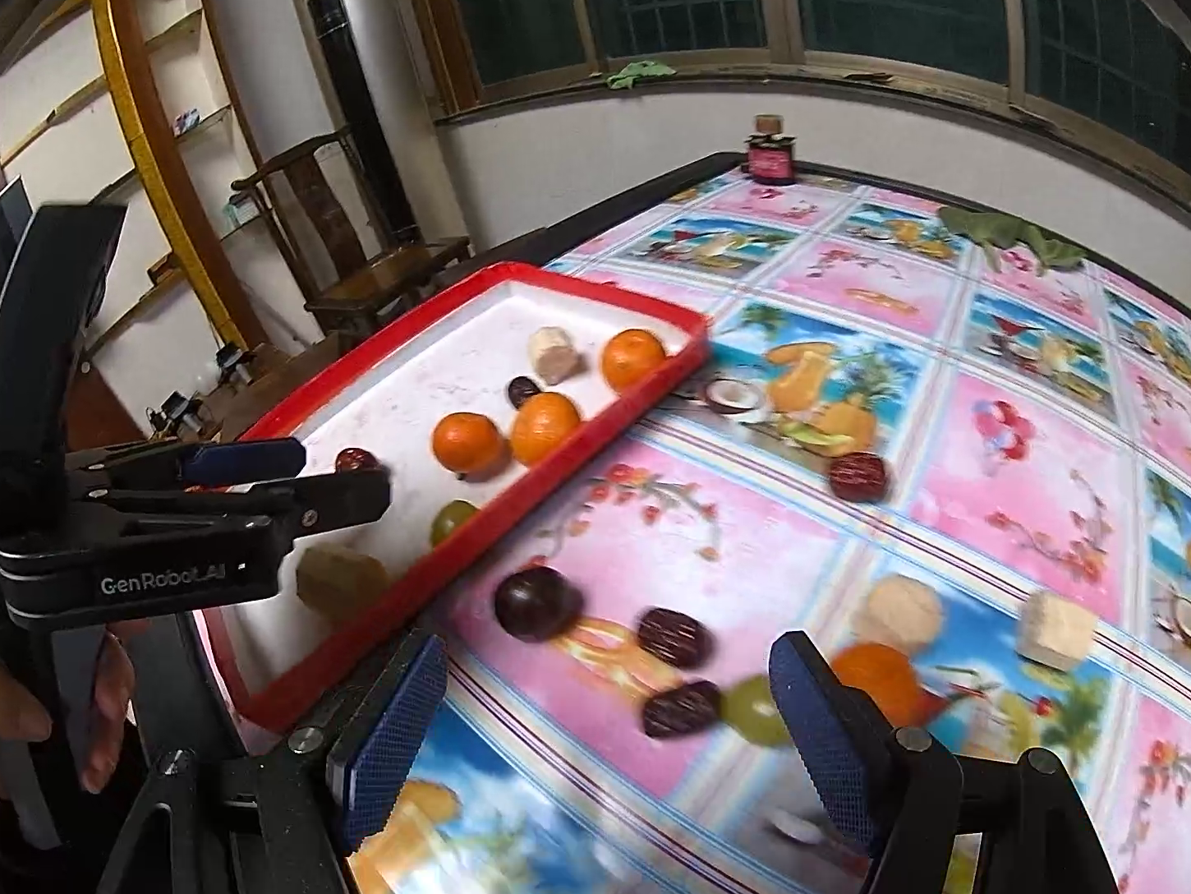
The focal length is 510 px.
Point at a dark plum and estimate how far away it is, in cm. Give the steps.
Pixel: (534, 601)
Opposite edges: (510, 634), (562, 575)
Size in the image = √((562 - 510)² + (634 - 575)²) = 79 px
Physical size ≈ 2.9 cm
Distance from the camera = focal length × physical size / size in the image = 510 × 2.9 / 79 = 18.7 cm
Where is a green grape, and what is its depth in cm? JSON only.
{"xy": [751, 710], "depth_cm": 13.8}
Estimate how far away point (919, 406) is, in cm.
22.8
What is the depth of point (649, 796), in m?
0.14
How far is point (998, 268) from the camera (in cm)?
32.0
